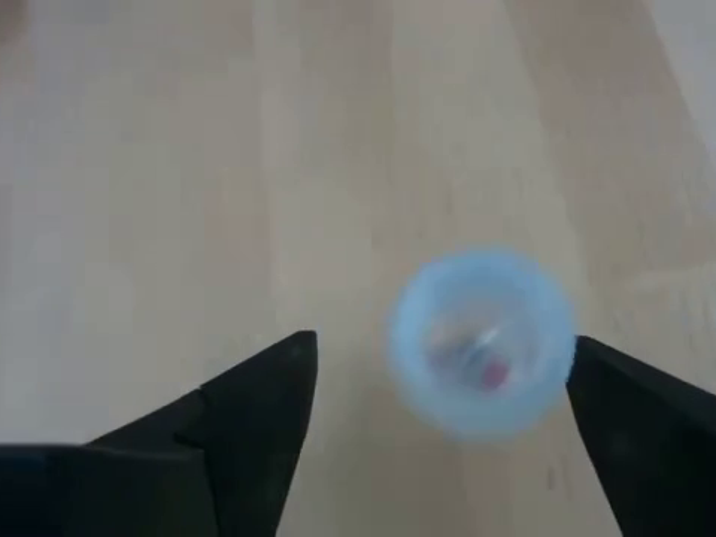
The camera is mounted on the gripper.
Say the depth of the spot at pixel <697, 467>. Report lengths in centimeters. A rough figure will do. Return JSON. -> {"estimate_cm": 6}
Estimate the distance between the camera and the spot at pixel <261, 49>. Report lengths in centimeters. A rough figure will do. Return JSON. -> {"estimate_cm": 18}
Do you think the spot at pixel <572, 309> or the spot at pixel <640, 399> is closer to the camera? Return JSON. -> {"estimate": "spot at pixel <640, 399>"}
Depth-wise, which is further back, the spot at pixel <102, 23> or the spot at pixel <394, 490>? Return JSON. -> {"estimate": "spot at pixel <102, 23>"}
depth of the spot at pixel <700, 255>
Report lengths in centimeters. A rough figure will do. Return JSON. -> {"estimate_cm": 13}
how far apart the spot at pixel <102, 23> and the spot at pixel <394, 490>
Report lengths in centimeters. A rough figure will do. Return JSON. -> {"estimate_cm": 21}
